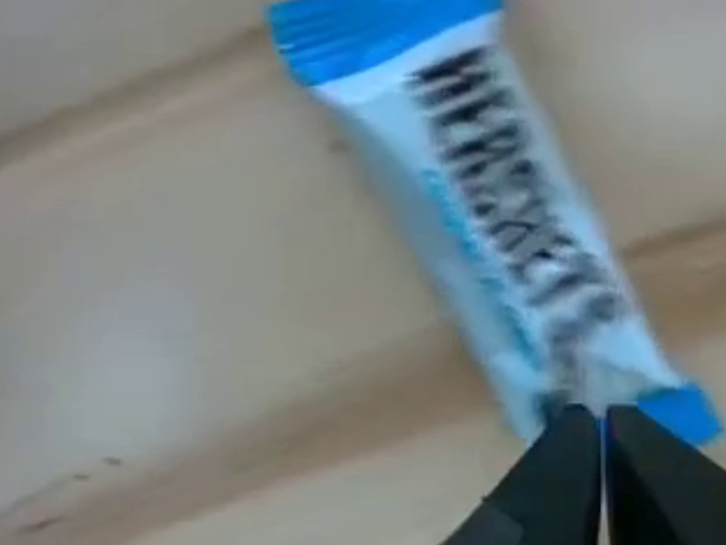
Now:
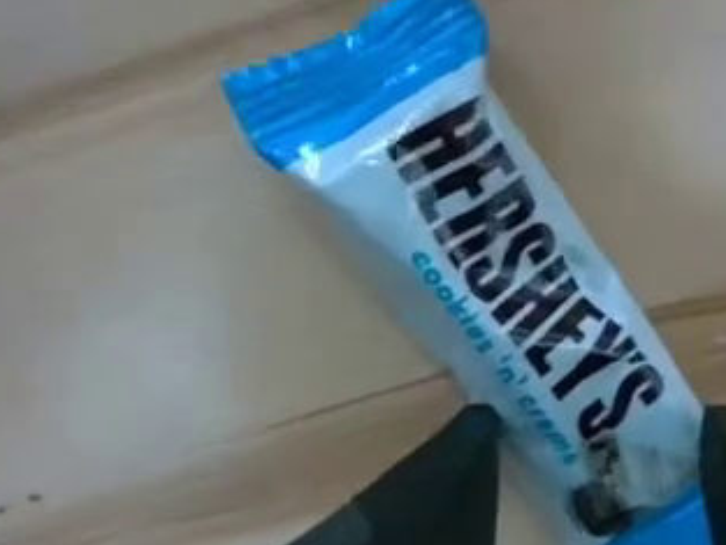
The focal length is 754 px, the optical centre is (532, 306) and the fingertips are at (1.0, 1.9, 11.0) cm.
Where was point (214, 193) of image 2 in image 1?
[256, 167]
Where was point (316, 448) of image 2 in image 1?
[360, 388]
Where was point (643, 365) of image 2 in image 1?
[606, 290]
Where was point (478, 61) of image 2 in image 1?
[493, 15]
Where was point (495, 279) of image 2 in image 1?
[489, 201]
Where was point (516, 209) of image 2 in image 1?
[512, 145]
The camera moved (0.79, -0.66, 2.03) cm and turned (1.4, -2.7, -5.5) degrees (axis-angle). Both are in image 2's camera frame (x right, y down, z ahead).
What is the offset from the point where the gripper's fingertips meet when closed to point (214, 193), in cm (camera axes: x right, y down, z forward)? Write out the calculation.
Match in image 1: (256, 167)
Lens distortion: small
With the camera's turn undone = (256, 167) rotated by (-1.4, 2.7, 5.5) degrees = (310, 164)
Parallax in x = 310 - 214 = 96 px
Pixels from centre = 310 - 532 = -222 px
Depth = (focal length * move right - pixels from centre * move ahead) / parallax = (754 * 0.79 - (-222) * 2.03) / 96 = (595.66 - (-450.66)) / 96 = 1046.32 / 96 = 10.9 cm
Right of the camera = (x - centre x) * depth / focal length = (214 - 532) * 10.9 / 754 = -4.6 cm
Down from the camera = (y - centre y) * depth / focal length = (193 - 306) * 10.9 / 754 = -1.6 cm
Offset = (right, down, depth) - fingertips = (-4.6, -1.6, 10.9) - (1.0, 1.9, 11.0) = (-5.6, -3.5, -0.1) cm
Between the fingers? no
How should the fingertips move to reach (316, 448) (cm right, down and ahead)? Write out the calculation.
Match in image 1: (360, 388)
Lens distortion: small
With the camera's turn undone = (360, 388) rotated by (-1.4, 2.7, 5.5) degrees = (389, 391)
Parallax in x = 389 - 316 = 73 px
Pixels from centre = 389 - 532 = -143 px
Depth = (focal length * move right - pixels from centre * move ahead) / parallax = (754 * 0.79 - (-143) * 2.03) / 73 = (595.66 - (-290.29)) / 73 = 885.95 / 73 = 12.1 cm
Right of the camera = (x - centre x) * depth / focal length = (316 - 532) * 12.1 / 754 = -3.5 cm
Down from the camera = (y - centre y) * depth / focal length = (448 - 306) * 12.1 / 754 = 2.3 cm
Offset = (right, down, depth) - fingertips = (-3.5, 2.3, 12.1) - (1.0, 1.9, 11.0) = (-4.5, 0.4, 1.1) cm
Between the fingers? maybe
